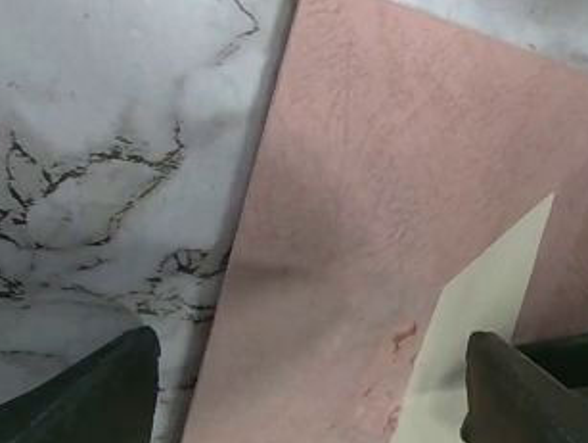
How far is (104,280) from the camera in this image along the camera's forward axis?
0.474ft

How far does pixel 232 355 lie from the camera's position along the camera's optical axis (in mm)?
164

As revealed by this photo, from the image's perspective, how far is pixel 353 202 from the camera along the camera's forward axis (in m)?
0.165

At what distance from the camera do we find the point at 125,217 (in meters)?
0.142

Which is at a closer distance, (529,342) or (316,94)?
(316,94)

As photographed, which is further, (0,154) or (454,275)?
(454,275)

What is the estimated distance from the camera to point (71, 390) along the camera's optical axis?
110 mm

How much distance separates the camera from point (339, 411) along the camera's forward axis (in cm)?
18.5

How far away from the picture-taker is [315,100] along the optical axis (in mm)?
152

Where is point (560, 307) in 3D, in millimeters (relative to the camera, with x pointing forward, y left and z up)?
(215, -78, -25)

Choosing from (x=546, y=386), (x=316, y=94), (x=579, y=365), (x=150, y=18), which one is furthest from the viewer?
(x=579, y=365)

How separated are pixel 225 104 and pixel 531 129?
83mm

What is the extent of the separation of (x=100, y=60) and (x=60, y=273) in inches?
1.55

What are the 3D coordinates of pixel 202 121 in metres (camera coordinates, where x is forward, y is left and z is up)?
(0.143, 0.017, 0.019)

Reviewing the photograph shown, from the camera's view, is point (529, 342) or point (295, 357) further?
point (529, 342)

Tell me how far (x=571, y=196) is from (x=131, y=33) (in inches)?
5.03

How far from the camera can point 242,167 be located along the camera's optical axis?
150 millimetres

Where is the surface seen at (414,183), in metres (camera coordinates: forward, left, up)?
(0.171, -0.028, 0.009)

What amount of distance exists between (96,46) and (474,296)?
114 mm

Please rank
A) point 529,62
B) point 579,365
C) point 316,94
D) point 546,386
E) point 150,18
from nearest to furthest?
point 546,386 < point 150,18 < point 316,94 < point 529,62 < point 579,365

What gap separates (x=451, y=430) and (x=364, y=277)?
66mm

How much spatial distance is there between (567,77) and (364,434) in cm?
10.5

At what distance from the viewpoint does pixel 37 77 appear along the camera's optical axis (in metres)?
0.126
